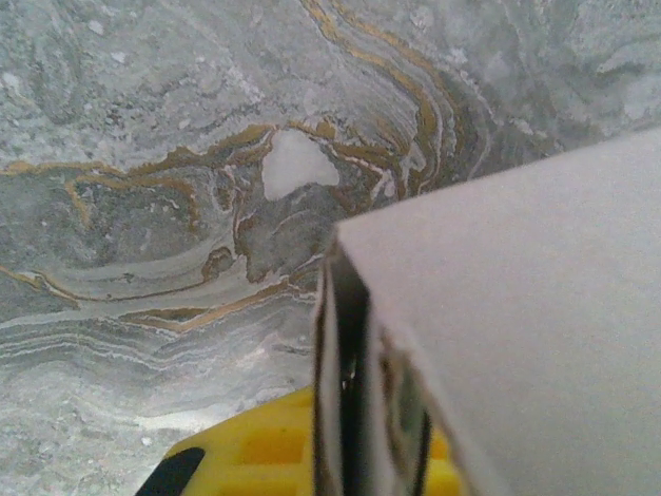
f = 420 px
Determine whether the point at (131, 417) is positioned at a distance of less than 0.06 meters from the camera. Return a boolean.
=> False
Determine whether the point at (319, 73) is positioned at a distance of less than 0.2 meters from the camera. Return a boolean.
=> True
Determine whether the point at (218, 99) is positioned at a distance of less than 0.18 meters from the camera. Return a boolean.
=> True
Determine whether the point at (32, 293) is positioned at a distance of less than 0.2 meters from the camera. Return a boolean.
=> True
Determine whether the point at (242, 267) is positioned at a distance of less than 0.05 meters from the camera. Return a boolean.
=> False
Determine whether the point at (128, 203) is positioned at a distance of less than 0.19 meters from the camera. Return a boolean.
=> True
